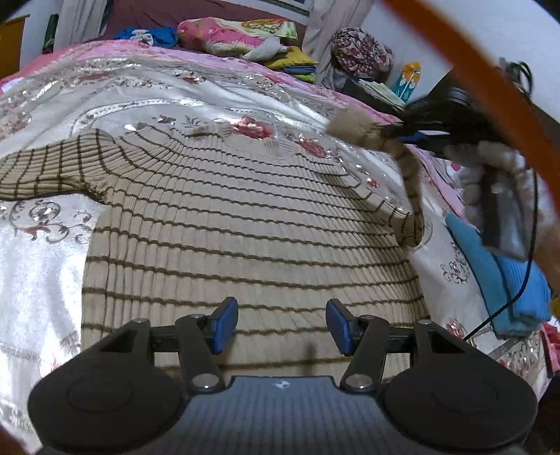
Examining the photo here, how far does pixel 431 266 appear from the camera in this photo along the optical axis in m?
0.381

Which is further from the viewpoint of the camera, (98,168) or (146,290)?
(98,168)

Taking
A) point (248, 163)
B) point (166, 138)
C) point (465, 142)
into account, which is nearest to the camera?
point (465, 142)

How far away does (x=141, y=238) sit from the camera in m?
0.201

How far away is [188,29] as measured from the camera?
3.856ft

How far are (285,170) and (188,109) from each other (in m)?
0.236

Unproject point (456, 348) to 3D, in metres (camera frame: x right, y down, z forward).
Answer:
(0.059, 0.035, 0.068)

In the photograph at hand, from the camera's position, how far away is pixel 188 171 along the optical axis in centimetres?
29.6

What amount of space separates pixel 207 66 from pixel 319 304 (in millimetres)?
886

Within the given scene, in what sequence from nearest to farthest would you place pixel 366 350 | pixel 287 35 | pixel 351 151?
1. pixel 366 350
2. pixel 351 151
3. pixel 287 35

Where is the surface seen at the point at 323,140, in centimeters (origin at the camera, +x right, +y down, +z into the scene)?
(9.6, -23.6, 56.5)

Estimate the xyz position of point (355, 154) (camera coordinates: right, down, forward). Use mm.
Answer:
(180, -216, 600)

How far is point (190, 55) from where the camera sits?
32.08 inches

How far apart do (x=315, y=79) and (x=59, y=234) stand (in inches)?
79.79

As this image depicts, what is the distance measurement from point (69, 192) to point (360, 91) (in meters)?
1.807

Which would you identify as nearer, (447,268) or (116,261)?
(116,261)

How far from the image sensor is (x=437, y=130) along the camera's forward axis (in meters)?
0.231

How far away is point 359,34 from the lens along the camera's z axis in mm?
1421

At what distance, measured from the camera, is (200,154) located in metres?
0.333

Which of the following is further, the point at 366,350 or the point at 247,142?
the point at 247,142

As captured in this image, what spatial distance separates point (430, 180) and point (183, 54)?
1083mm

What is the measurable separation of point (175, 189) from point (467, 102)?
31.1cm

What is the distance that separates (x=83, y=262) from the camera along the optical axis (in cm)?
16.7
